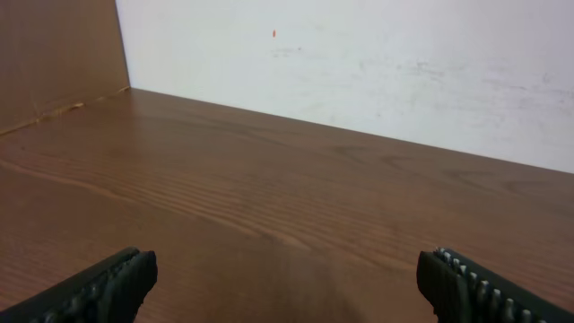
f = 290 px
Measure how much further back point [120, 70] is relative to the pale white wall at pixel [377, 62].
1) 0.198m 2) 0.125m
Answer: 2) 0.125m
Estimate, in the real 3D scene, the distance from point [327, 224] to the pale white wall at pixel [377, 62].
1) 1.610m 2) 0.741m 3) 0.341m
Answer: 3) 0.341m
In this picture, how far from the camera is point [327, 224]?
1) 0.662m 2) 0.365m
Answer: 2) 0.365m
